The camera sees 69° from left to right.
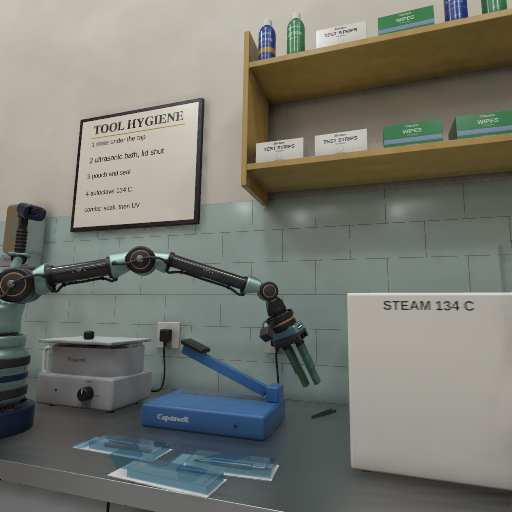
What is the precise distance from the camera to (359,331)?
0.593 metres

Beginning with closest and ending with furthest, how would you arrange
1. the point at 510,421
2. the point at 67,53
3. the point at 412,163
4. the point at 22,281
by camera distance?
the point at 510,421 < the point at 22,281 < the point at 412,163 < the point at 67,53

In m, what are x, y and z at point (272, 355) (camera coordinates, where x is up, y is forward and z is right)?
(-0.293, 1.102, 0.049)

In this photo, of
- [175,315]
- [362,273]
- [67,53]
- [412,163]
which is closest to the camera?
[412,163]

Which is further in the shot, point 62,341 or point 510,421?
point 62,341

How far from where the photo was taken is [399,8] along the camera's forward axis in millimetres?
1142

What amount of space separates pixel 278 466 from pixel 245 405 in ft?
0.672

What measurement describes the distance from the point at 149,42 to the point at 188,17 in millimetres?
177

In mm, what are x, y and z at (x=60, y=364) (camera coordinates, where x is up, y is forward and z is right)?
(-277, 953, -498)

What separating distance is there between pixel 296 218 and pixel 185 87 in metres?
0.656

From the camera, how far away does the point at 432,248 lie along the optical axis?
1009 mm

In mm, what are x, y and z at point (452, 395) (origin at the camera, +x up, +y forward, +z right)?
(-202, 540, 284)

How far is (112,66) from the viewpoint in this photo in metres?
1.476

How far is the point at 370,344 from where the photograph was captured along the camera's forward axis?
23.02 inches

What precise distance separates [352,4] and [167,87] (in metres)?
0.684

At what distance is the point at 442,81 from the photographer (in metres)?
1.069

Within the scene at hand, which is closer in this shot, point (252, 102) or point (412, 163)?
point (412, 163)

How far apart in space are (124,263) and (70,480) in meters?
0.410

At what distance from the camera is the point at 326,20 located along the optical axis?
3.980ft

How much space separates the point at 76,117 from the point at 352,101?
3.530ft

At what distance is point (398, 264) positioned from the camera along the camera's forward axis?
103.0 cm

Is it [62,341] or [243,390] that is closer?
[62,341]

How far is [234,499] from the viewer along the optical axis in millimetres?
494
